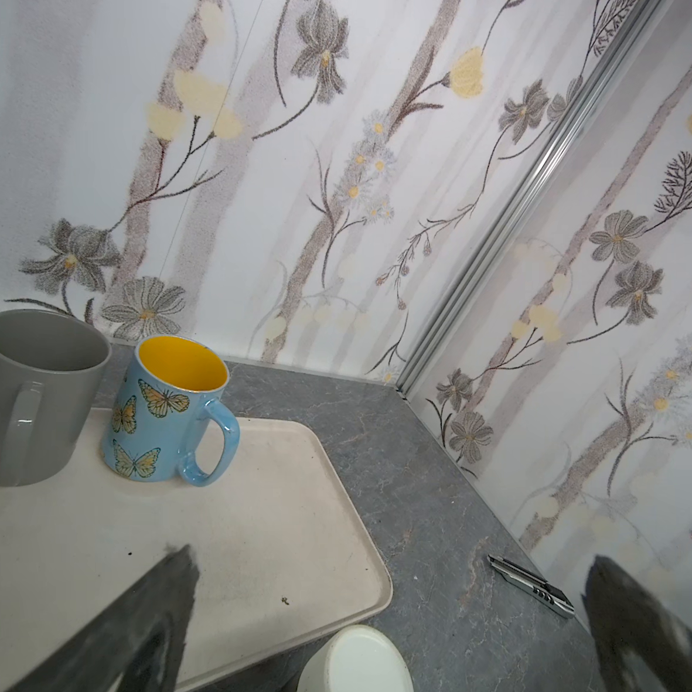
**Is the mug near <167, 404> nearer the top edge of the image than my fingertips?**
Yes

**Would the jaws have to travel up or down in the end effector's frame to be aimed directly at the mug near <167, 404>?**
Down

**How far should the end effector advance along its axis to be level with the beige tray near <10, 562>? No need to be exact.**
Approx. 13 centimetres

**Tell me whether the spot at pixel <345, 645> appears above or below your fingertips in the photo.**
Below

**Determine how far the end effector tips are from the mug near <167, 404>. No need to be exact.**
Approx. 32 centimetres

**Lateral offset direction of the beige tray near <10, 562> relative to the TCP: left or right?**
Left

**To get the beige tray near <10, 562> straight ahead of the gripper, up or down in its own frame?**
Down

